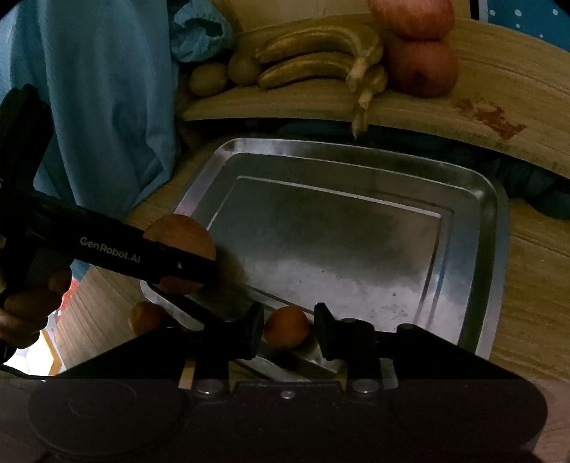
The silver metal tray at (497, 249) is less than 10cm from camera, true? no
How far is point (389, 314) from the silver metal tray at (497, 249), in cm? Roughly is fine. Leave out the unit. 9
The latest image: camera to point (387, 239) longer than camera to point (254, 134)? no
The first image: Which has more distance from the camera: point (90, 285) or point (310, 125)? point (90, 285)
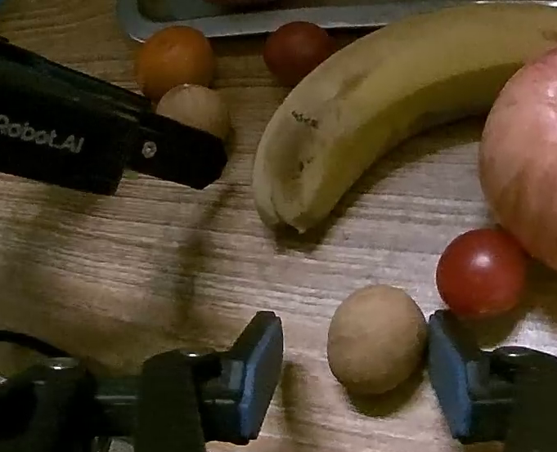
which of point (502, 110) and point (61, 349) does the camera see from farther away point (61, 349)
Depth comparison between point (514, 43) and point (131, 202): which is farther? point (131, 202)
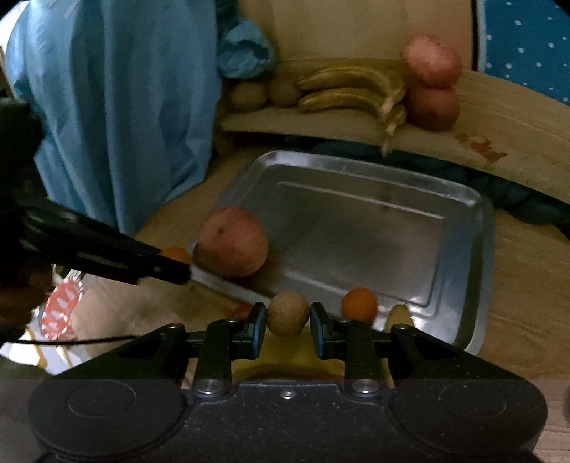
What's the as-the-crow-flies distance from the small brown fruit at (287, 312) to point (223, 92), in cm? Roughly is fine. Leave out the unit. 37
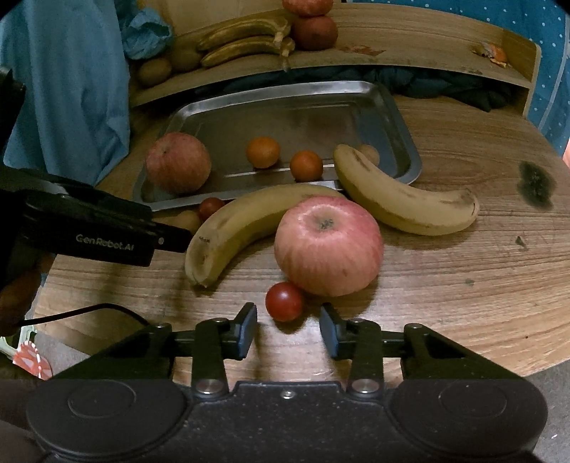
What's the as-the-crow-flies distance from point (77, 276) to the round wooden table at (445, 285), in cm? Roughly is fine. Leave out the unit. 35
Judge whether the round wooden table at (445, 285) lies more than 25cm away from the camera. no
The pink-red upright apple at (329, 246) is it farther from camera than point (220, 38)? no
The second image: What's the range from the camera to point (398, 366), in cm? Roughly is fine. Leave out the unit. 15
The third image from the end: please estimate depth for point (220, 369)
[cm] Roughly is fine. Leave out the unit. 11
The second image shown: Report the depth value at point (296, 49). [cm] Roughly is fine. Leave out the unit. 21
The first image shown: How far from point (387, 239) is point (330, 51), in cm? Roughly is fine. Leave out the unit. 19
